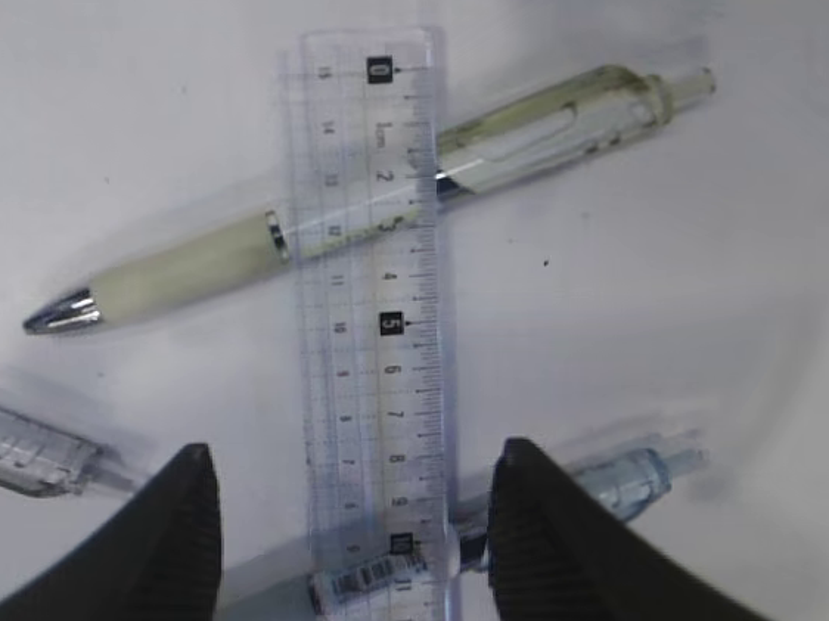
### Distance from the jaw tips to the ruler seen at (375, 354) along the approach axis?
about 43 mm

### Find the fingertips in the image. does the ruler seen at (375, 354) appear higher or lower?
higher

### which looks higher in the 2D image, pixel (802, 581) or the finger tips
the finger tips

